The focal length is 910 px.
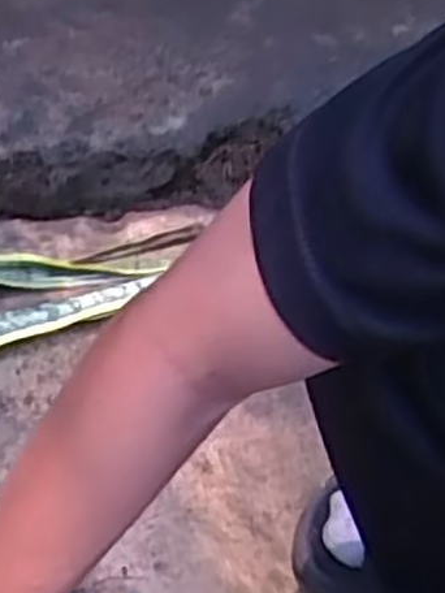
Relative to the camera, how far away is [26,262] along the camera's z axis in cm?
86.6

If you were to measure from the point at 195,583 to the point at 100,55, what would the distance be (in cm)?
67.7

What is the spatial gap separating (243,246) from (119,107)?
30.06 inches

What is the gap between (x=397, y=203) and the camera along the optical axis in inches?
11.42

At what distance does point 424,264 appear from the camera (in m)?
0.292

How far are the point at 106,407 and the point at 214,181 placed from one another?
2.471 ft

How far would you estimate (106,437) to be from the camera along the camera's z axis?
0.366 meters

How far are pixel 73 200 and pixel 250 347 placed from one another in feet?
2.419

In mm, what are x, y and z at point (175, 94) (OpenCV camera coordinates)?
(-57, -240, 1079)

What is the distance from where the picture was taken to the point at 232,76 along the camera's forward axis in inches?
43.14

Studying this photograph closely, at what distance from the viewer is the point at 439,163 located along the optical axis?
285 mm

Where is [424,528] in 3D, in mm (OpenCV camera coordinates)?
(105, 121, 477)

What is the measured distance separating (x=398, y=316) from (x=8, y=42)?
0.929 metres

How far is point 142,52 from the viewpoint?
43.80 inches

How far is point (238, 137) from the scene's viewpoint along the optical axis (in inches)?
42.17

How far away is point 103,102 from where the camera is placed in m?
1.062

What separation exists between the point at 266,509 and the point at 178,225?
32.3cm

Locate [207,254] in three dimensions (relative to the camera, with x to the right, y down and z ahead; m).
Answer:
(-0.006, -0.016, 0.347)
